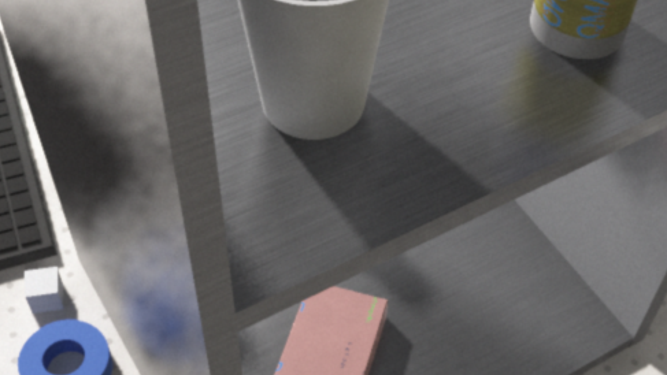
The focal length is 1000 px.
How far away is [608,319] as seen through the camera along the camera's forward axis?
2.656 feet

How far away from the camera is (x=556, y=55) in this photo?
561mm

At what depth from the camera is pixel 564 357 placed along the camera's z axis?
2.581 ft

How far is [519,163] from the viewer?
510mm

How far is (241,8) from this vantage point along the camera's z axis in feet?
1.530

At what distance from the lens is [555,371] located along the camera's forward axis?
0.779m

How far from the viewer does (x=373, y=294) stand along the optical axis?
0.822 metres

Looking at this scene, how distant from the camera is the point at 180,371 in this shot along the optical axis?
22.41 inches
